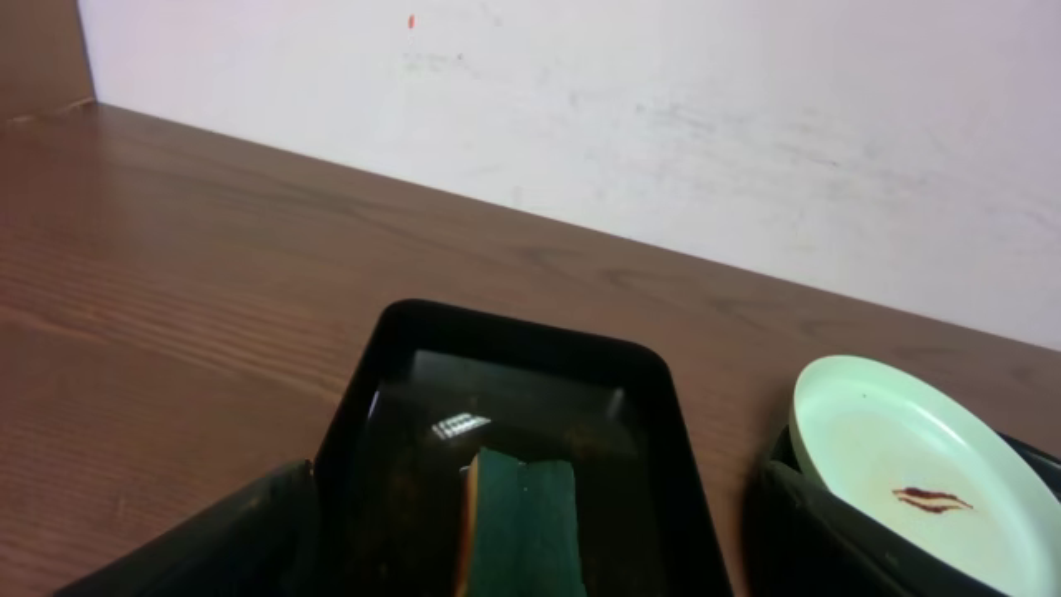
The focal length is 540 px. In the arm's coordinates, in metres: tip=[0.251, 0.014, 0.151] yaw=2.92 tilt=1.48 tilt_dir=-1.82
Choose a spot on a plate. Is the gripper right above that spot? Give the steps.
Plate: pixel (892, 446)
Where the gripper would land: below the picture
Error right in the picture ≈ 0.286 m
Error up in the picture ≈ 0.196 m
Picture right, in the arm's axes = (cos(yaw), sin(yaw)) = (cos(2.92), sin(2.92)) = (-0.976, 0.220)
Picture up, in the arm's axes = (-sin(yaw), cos(yaw)) = (-0.220, -0.976)
Move = error right × picture right + error up × picture up = 0.286 × (-0.976, 0.220) + 0.196 × (-0.220, -0.976) = (-0.322, -0.128) m
New position = tip + move = (0.251, 0.014) + (-0.322, -0.128) = (-0.071, -0.114) m
Length of the move = √((-0.322)² + (-0.128)²) = 0.347 m
Lined up (within 0.02 m)? 0.347 ≥ 0.02, so no
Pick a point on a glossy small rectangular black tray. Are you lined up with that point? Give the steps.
Glossy small rectangular black tray: pixel (473, 380)
Where the gripper would land: below the picture
Error right in the picture ≈ -0.004 m
Error up in the picture ≈ 0.211 m
Picture right, in the arm's axes = (cos(yaw), sin(yaw)) = (cos(2.92), sin(2.92)) = (-0.976, 0.220)
Picture up, in the arm's axes = (-sin(yaw), cos(yaw)) = (-0.220, -0.976)
Move = error right × picture right + error up × picture up = -0.004 × (-0.976, 0.220) + 0.211 × (-0.220, -0.976) = (-0.043, -0.207) m
New position = tip + move = (0.251, 0.014) + (-0.043, -0.207) = (0.208, -0.193) m
Length of the move = √((-0.043)² + (-0.207)²) = 0.211 m
Lined up (within 0.02 m)? 0.211 ≥ 0.02, so no
